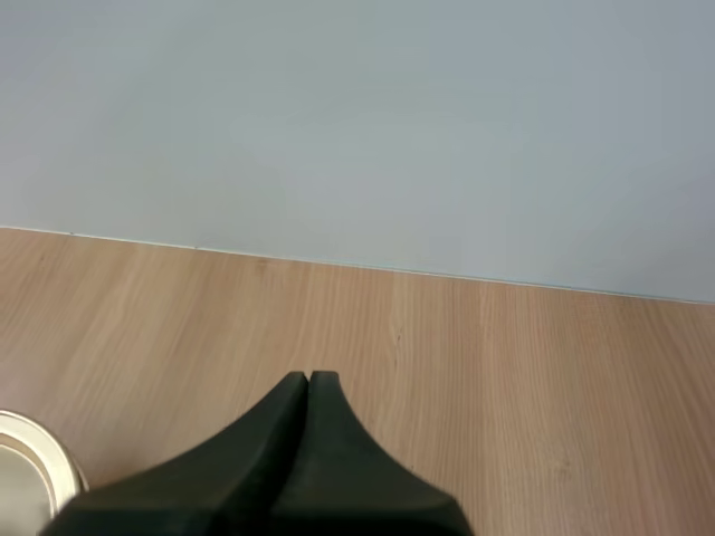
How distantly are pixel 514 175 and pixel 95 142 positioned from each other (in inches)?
12.86

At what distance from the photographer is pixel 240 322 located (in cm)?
39.3

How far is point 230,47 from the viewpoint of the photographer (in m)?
0.264

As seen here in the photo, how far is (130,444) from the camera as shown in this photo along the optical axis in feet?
1.074

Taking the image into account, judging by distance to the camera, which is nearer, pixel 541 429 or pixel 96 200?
pixel 541 429

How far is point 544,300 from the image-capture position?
0.405 metres

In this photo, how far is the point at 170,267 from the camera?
43.0cm

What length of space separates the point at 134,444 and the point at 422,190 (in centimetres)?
29.5

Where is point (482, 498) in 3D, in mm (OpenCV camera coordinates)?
(87, 161, 305)

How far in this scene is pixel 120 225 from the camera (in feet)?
1.406

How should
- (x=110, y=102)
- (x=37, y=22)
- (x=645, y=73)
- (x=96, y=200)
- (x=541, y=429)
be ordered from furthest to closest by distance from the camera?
1. (x=96, y=200)
2. (x=541, y=429)
3. (x=110, y=102)
4. (x=37, y=22)
5. (x=645, y=73)

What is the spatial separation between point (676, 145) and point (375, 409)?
28.1cm

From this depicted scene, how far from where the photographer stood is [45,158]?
36.3 cm

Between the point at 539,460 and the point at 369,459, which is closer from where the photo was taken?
the point at 369,459

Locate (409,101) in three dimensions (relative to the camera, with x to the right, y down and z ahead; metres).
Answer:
(0.032, -0.111, 0.279)

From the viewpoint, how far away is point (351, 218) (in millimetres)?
375

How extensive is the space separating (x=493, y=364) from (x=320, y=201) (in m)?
0.201

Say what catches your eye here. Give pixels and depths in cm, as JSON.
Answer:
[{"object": "pot", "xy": [28, 460], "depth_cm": 25.2}]
